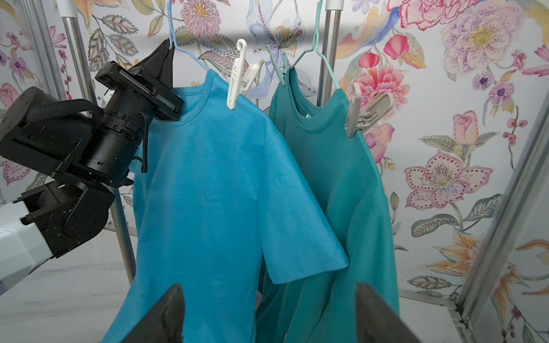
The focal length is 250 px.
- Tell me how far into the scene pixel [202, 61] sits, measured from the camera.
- 60 cm
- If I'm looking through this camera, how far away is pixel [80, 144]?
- 27 cm
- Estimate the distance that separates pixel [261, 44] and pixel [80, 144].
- 42 cm
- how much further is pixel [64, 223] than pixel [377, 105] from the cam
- 5 cm
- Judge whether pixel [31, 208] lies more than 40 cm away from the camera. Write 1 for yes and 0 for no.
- 0
